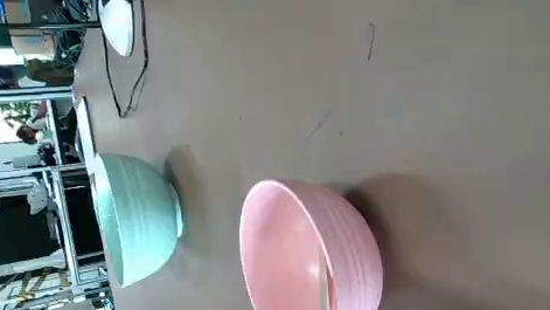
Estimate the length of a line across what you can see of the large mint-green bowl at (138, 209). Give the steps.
Physical size ≈ 16.8 cm
Opposite edges: (123, 156), (154, 272)
Size in the image = √((154 - 123)² + (272 - 156)²) = 120 px
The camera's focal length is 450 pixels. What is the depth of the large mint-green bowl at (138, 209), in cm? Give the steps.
Distance = focal length × physical size / size in the image = 450 × 16.8 / 120 = 63.0 cm
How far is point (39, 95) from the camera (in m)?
1.83
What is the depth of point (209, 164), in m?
0.53
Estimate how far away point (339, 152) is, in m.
0.30
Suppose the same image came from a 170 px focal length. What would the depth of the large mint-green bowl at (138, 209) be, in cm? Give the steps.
Distance = focal length × physical size / size in the image = 170 × 16.8 / 120 = 23.8 cm
